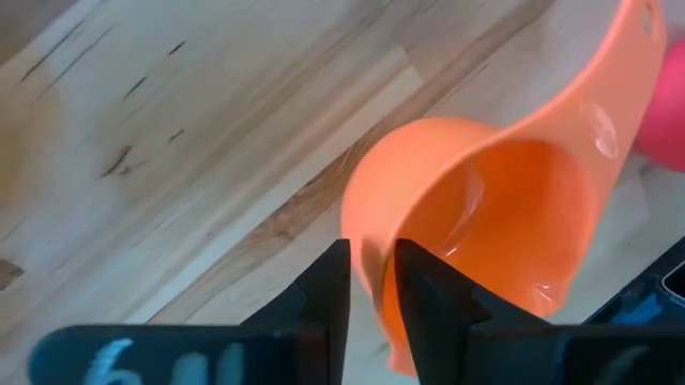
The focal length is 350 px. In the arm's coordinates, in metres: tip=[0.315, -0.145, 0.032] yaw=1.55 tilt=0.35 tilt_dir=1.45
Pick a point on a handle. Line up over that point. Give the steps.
Handle: pixel (626, 54)
Going straight down, the gripper lands at: (349, 222)
Offset right in the picture ≈ 0.077 m
Offset up in the picture ≈ 0.059 m
Picture right, in the arm's axes = (cos(yaw), sin(yaw)) = (cos(1.55), sin(1.55)) = (0.021, 1.000)
Picture up, in the arm's axes = (-sin(yaw), cos(yaw)) = (-1.000, 0.021)
Move = offset right · picture right + offset up · picture up = 0.077 · (0.021, 1.000) + 0.059 · (-1.000, 0.021) = (-0.057, 0.078) m
Goal = tip + move = (0.315, -0.145) + (-0.057, 0.078) = (0.258, -0.067) m
Length of the move = √((-0.057)² + 0.078²) = 0.097 m
Lined up already (within 0.02 m)? 0.097 ≥ 0.02, so no
